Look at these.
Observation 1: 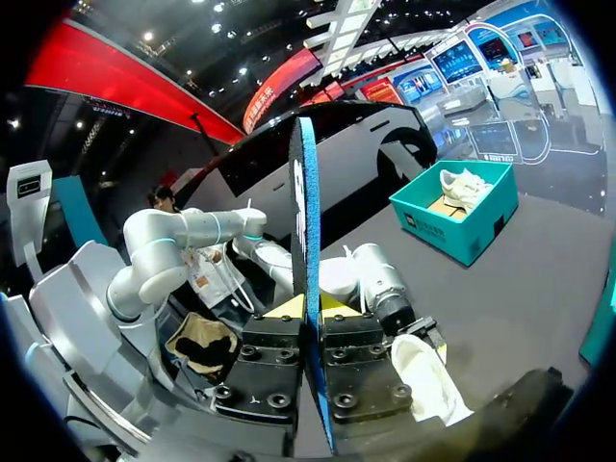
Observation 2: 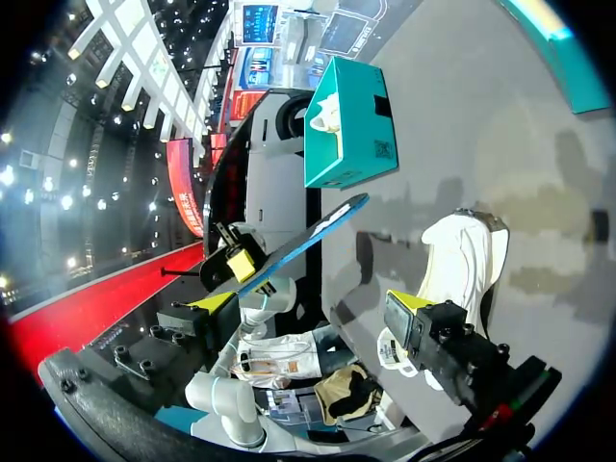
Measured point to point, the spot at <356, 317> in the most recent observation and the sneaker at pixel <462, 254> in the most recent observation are fifty-five centimetres apart.
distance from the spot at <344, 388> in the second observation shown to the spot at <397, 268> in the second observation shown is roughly one hundred ninety centimetres
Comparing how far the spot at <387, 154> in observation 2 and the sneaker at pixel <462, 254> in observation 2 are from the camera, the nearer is the sneaker at pixel <462, 254> in observation 2.
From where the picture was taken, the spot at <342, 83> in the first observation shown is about five hundred thirty-eight centimetres away.
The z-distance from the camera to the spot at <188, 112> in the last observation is five hundred twenty-four centimetres.
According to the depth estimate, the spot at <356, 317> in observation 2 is sixty-four centimetres from the camera.
